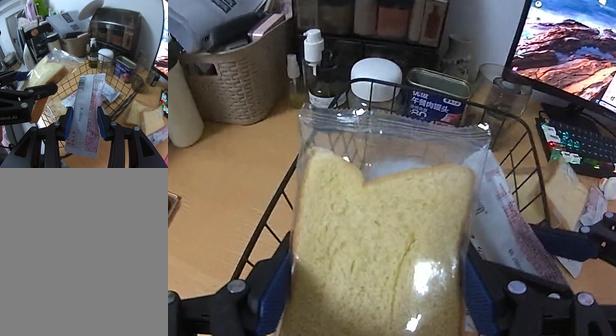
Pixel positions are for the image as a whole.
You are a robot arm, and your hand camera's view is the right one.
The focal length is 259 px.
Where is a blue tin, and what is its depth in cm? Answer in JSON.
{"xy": [436, 99], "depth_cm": 34.5}
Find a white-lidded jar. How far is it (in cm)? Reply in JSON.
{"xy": [378, 78], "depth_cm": 31.2}
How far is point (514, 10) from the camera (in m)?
0.395
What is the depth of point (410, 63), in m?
0.386
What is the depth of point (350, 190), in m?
0.105
